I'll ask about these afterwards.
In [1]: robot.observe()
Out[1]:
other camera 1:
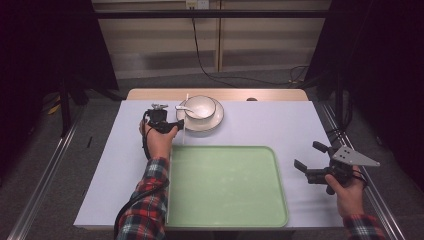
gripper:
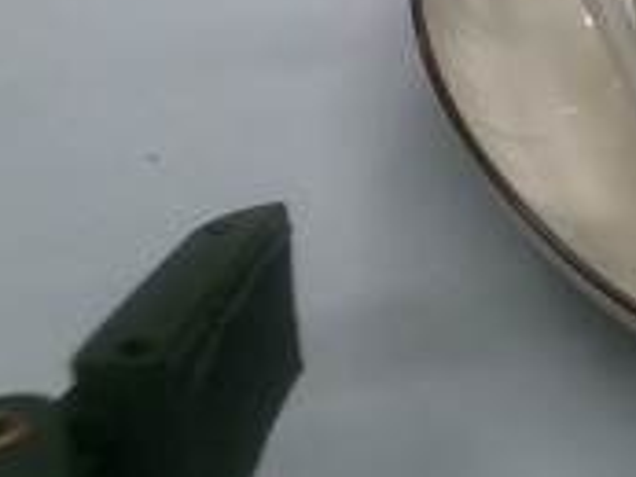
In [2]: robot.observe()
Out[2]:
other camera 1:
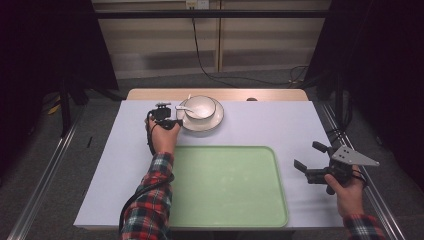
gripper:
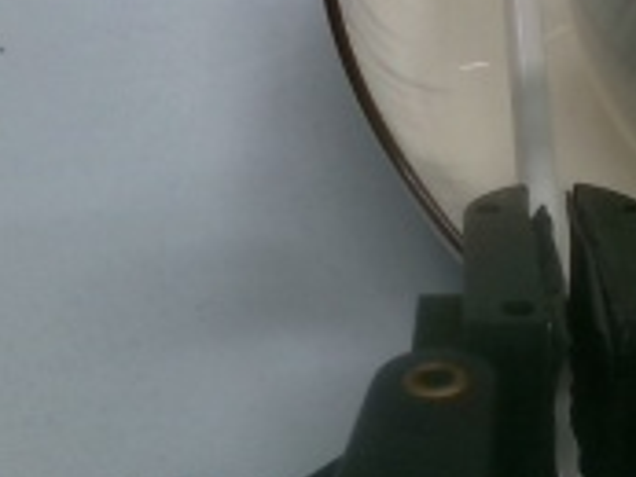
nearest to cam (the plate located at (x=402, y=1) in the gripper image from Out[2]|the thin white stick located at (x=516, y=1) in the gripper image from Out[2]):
thin white stick
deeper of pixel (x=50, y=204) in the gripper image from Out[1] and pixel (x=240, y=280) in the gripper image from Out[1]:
pixel (x=50, y=204) in the gripper image from Out[1]
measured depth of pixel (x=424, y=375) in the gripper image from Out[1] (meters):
0.146
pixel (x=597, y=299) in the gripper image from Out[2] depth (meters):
0.080
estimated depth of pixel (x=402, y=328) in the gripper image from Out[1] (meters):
0.151
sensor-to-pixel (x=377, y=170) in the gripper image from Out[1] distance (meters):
0.170
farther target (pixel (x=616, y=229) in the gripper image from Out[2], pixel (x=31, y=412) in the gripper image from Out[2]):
pixel (x=31, y=412) in the gripper image from Out[2]
